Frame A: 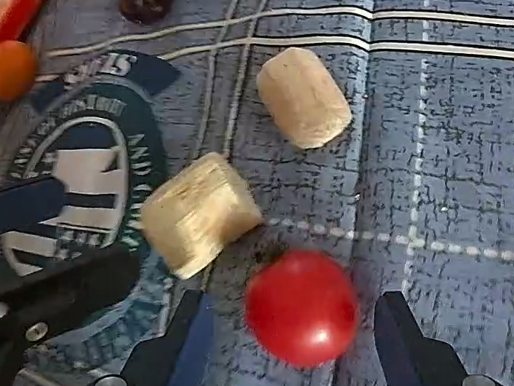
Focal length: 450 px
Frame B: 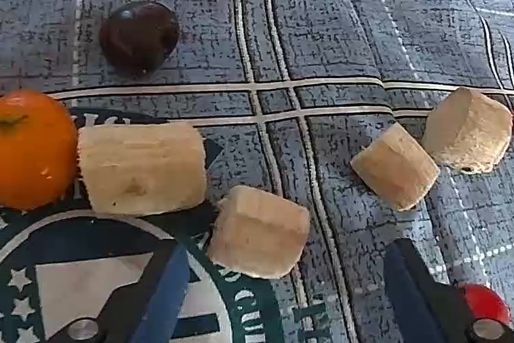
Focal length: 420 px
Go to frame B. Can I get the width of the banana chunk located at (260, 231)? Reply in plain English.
For the banana chunk located at (260, 231), the width is 27mm.
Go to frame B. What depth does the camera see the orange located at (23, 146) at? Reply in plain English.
Measured from the camera, the orange located at (23, 146) is 98mm away.
